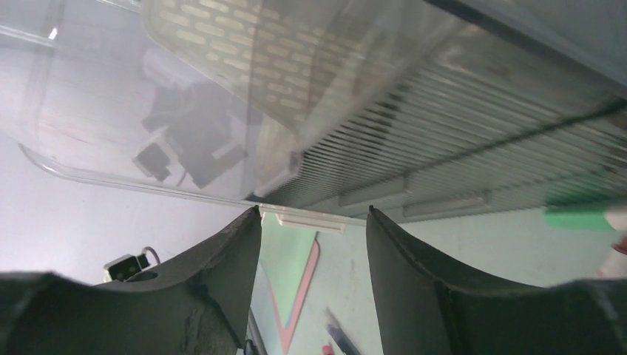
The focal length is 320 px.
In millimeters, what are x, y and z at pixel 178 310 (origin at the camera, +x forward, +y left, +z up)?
(60, 26, -25)

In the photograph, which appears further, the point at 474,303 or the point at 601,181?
the point at 601,181

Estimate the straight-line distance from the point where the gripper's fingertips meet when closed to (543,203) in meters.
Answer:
0.13

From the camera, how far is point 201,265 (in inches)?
3.19

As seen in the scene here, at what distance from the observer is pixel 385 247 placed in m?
0.11

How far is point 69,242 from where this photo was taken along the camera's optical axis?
768mm

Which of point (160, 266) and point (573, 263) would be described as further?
point (573, 263)

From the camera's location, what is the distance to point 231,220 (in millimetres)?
904

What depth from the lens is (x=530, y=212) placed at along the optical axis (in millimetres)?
197

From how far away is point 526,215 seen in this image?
199 millimetres

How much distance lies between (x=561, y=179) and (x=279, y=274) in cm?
57.4

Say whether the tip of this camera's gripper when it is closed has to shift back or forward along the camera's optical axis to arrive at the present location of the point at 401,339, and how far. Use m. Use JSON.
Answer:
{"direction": "back", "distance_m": 0.059}

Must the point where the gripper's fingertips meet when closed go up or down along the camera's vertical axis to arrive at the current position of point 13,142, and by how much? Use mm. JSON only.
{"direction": "up", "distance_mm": 97}

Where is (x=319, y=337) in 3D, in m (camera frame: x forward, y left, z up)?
(0.438, -0.004, -0.221)

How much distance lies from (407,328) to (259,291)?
767 mm

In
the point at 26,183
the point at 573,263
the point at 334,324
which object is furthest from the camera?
the point at 26,183

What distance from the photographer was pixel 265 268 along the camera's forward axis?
75.0 cm

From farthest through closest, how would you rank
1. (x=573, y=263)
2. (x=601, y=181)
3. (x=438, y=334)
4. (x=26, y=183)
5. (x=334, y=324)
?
1. (x=26, y=183)
2. (x=334, y=324)
3. (x=573, y=263)
4. (x=601, y=181)
5. (x=438, y=334)

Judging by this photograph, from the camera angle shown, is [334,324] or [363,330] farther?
[334,324]

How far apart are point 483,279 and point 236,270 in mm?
70

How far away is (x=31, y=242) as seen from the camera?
0.74m

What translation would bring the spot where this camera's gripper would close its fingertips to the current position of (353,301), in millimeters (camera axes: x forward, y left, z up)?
(222, -46, -128)

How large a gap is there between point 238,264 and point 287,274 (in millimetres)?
515

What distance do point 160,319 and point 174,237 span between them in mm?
887

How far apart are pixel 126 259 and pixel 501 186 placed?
512 millimetres

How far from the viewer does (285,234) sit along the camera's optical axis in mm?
653

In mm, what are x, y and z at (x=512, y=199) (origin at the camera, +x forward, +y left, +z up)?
(174, -108, -12)
